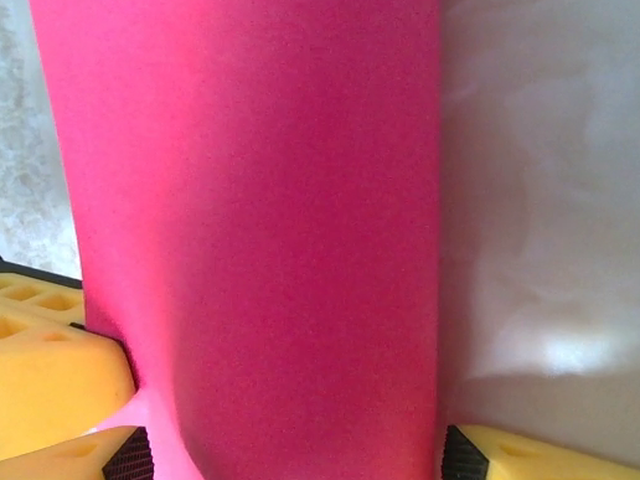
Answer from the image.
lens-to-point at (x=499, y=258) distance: 8 cm
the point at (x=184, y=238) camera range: 8 cm
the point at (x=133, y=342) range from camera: 10 cm
